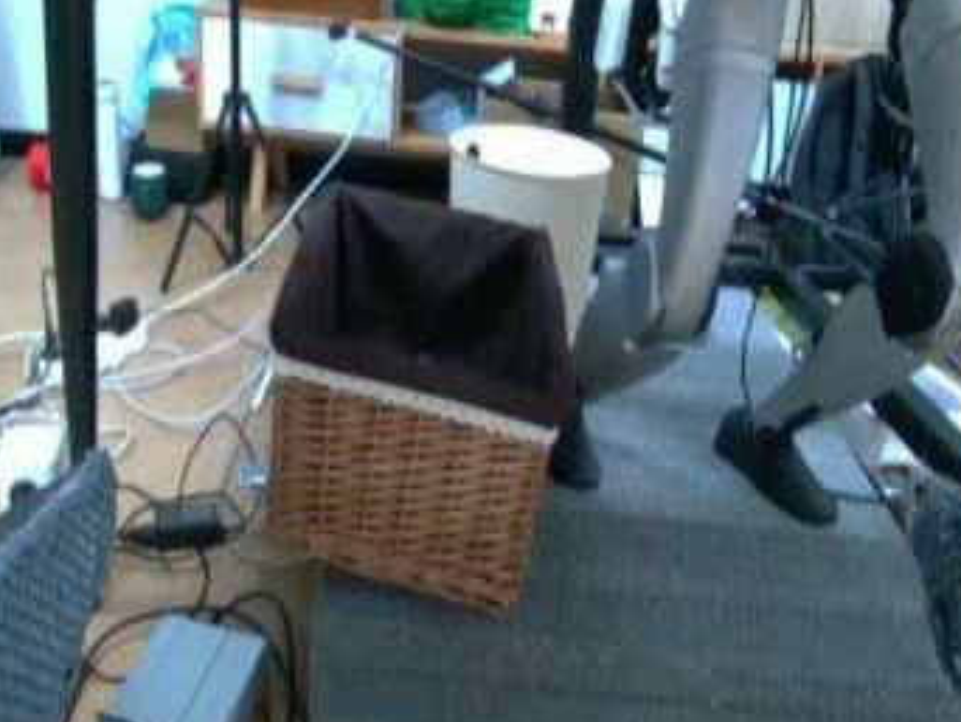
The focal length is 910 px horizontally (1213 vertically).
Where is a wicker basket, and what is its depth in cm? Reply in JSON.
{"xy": [403, 487], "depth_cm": 97.9}
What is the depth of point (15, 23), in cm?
243.2
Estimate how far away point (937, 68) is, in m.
0.968
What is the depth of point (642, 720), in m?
1.002
